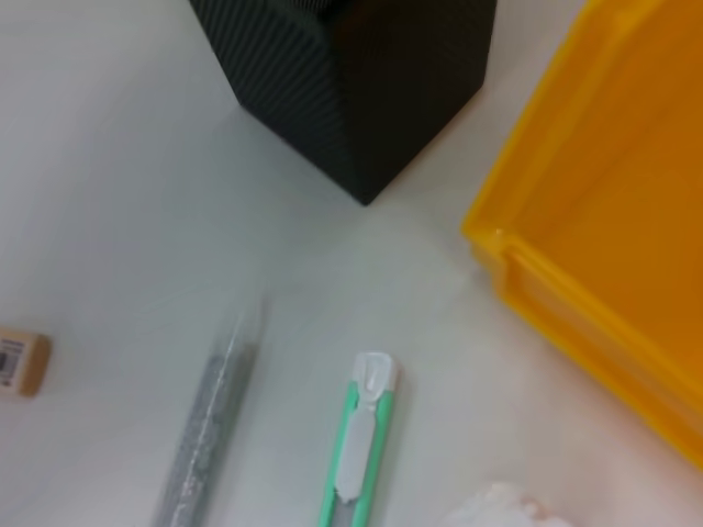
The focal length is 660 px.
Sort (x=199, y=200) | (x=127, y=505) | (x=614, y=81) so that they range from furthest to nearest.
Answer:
(x=199, y=200) > (x=127, y=505) > (x=614, y=81)

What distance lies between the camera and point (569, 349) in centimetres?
21.1

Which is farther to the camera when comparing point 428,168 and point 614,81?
point 428,168

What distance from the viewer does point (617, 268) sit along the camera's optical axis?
240 mm

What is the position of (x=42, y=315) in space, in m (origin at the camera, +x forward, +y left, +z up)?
(0.254, 0.120, -0.019)

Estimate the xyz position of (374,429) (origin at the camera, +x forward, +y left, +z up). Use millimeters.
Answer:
(223, -5, -55)

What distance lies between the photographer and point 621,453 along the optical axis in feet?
0.726

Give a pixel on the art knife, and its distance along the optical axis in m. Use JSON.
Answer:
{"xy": [358, 450], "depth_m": 0.220}

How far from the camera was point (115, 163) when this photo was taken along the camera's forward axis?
0.272 metres

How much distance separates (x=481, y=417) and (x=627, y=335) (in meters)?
0.069

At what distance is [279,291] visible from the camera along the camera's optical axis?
24.9cm

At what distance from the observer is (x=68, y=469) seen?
0.235 m

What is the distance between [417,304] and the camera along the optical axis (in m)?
0.243

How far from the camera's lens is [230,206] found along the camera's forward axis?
0.262 metres

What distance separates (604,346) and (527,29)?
0.147 m

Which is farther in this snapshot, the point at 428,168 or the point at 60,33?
the point at 60,33

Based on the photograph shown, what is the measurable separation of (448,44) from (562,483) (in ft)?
0.484

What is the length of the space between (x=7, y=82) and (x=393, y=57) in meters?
0.191
